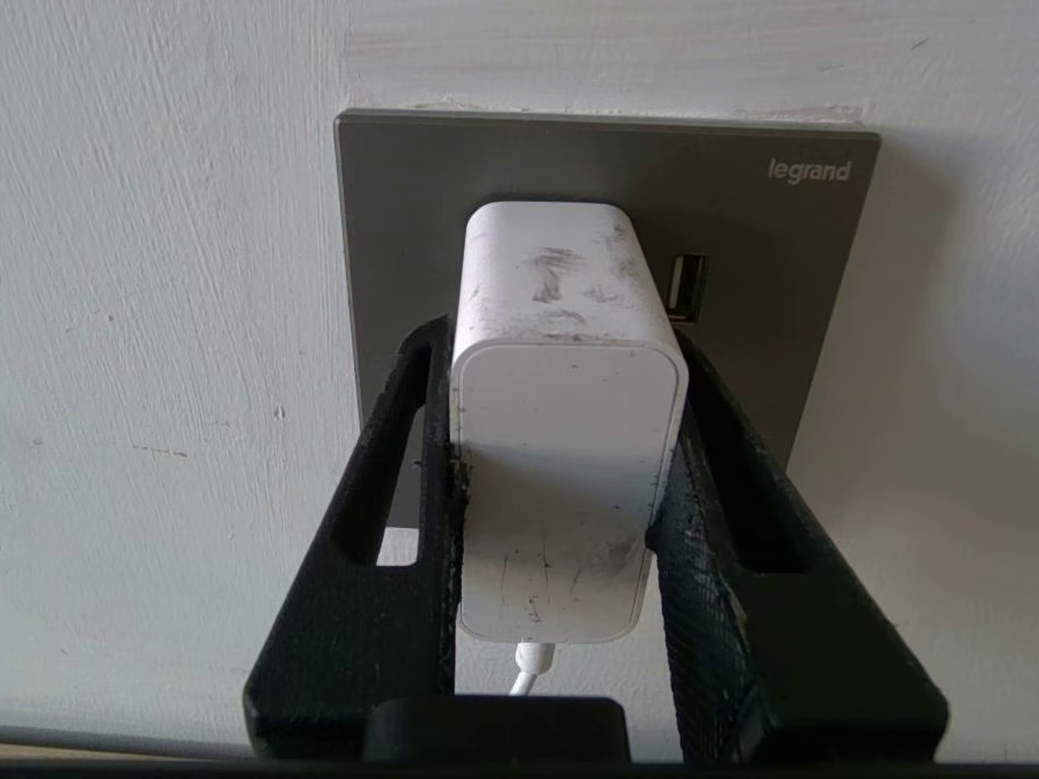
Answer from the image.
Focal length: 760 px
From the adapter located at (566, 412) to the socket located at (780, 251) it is 6.1cm.
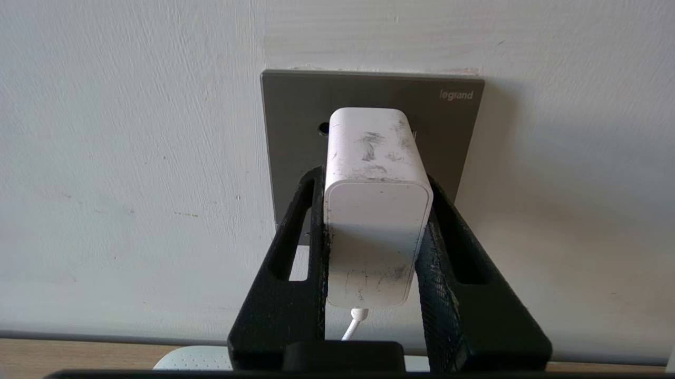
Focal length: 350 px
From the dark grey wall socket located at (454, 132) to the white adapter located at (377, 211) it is 7.2cm.
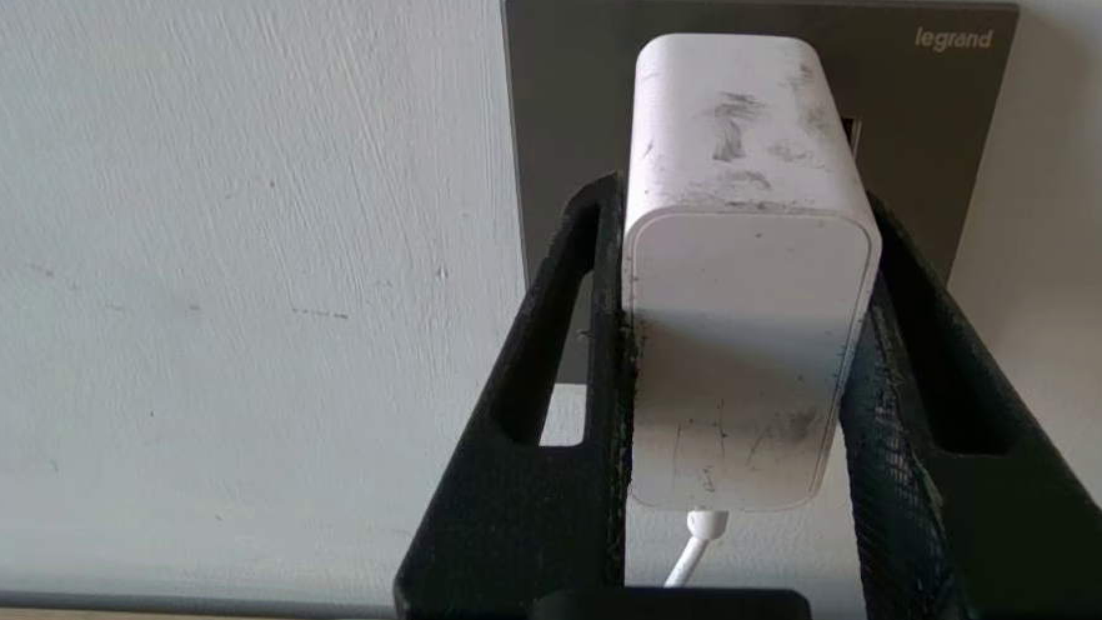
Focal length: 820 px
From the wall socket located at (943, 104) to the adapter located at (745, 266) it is 7.5cm.
